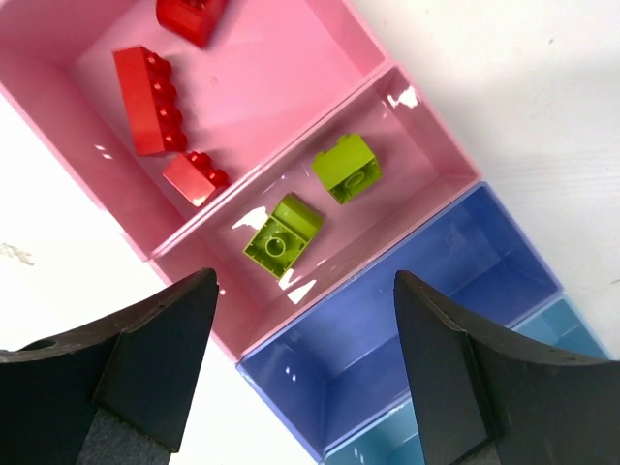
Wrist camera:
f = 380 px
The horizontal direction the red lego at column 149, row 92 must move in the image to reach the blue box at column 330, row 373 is right.
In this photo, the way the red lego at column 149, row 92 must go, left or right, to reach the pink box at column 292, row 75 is right.
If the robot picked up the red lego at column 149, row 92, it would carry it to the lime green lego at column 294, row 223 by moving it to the right in the frame.
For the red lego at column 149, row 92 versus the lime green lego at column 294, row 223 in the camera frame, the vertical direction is up.
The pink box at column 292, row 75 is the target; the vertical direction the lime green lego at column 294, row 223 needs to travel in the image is up.
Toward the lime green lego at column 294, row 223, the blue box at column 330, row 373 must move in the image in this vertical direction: up.
